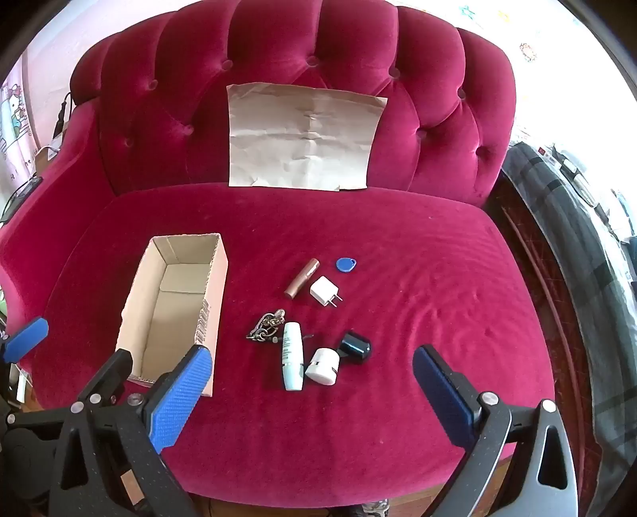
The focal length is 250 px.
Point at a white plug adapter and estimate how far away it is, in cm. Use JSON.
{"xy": [324, 292], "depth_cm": 34.3}
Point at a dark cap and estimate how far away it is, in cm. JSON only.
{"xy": [356, 346], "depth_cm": 29.0}
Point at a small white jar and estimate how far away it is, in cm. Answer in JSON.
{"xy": [323, 366], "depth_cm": 27.6}
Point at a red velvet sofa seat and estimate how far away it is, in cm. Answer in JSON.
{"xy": [418, 278], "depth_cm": 39.4}
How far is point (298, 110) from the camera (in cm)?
39.9
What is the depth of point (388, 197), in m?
0.514
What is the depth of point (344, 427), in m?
0.262
